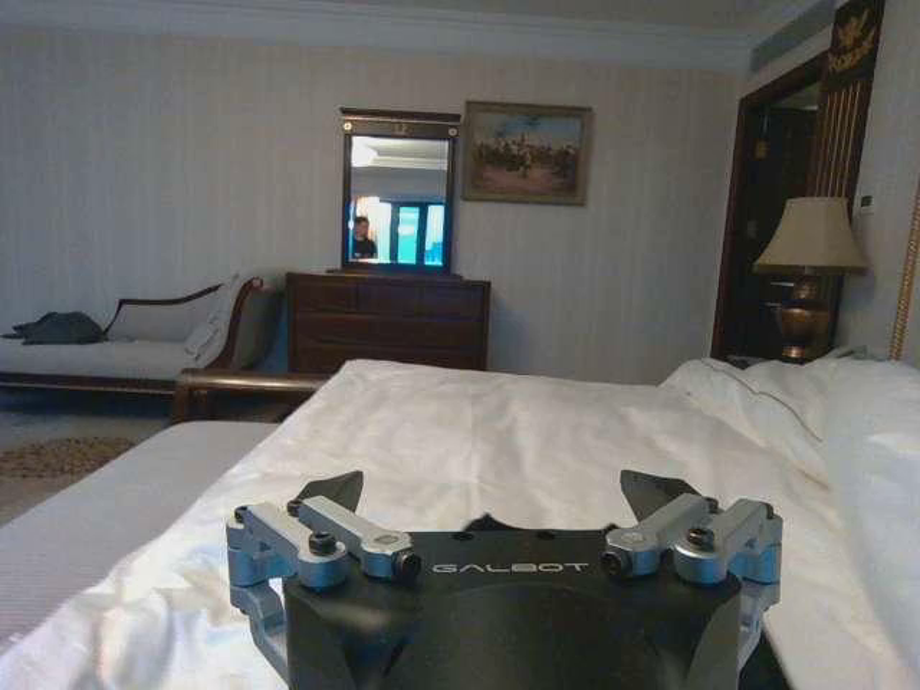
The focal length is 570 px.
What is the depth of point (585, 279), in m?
3.713
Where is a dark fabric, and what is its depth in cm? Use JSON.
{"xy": [72, 327], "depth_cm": 337.8}
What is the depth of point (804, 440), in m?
1.159
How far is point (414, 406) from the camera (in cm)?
129.9
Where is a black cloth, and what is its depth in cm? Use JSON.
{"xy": [362, 247], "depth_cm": 360.8}
